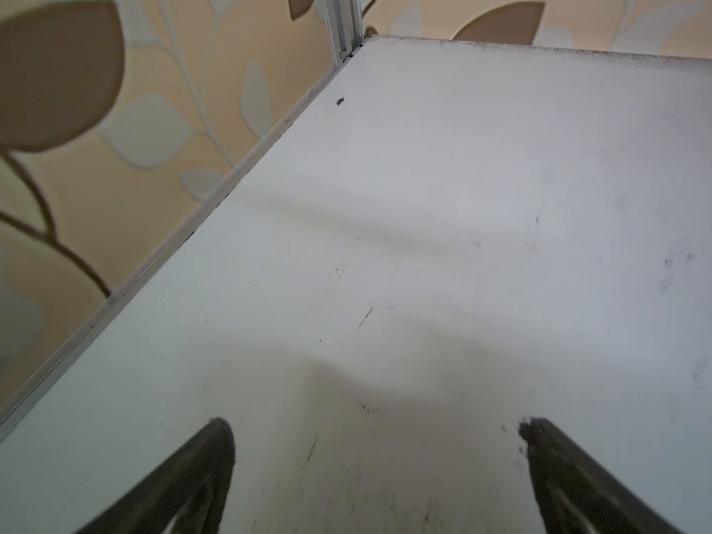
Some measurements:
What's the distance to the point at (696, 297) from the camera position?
about 0.141 meters
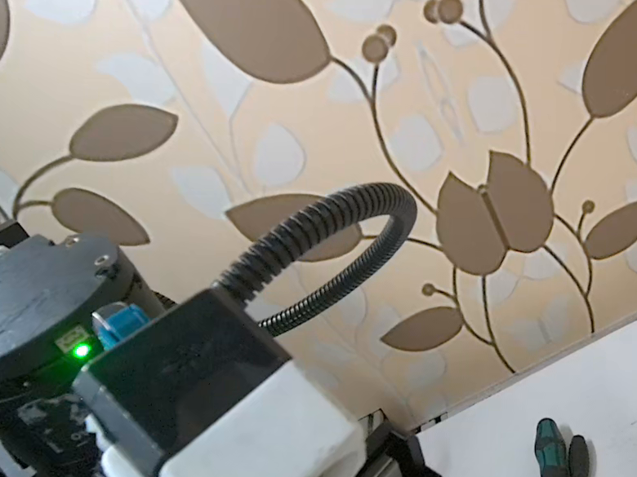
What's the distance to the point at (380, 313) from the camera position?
about 0.730 meters
